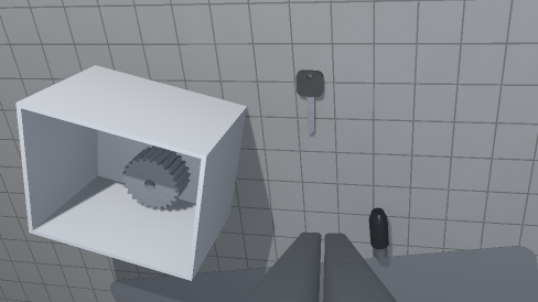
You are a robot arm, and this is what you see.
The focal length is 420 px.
### the gear less than 50 centimetres from the end effector fingertips
yes

### Report fingertip-to-key range. Round it.
~19 centimetres

### Along the viewing direction, how far away is the bin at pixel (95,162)? Round it.
~37 centimetres

